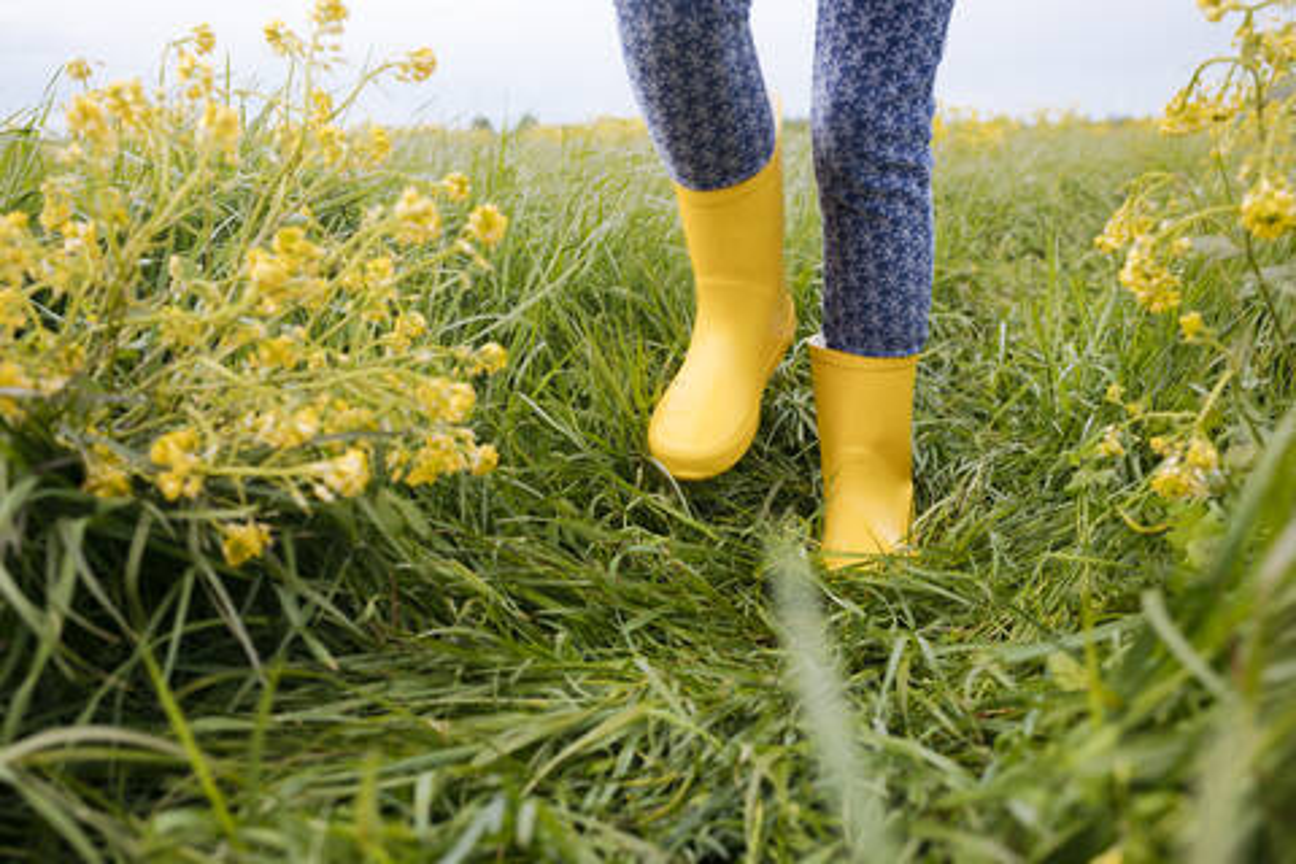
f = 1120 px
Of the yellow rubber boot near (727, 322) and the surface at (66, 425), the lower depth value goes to the surface at (66, 425).
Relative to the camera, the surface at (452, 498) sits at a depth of 0.705 m.
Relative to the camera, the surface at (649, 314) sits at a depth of 0.917 m.
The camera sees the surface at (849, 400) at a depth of 0.803 m.
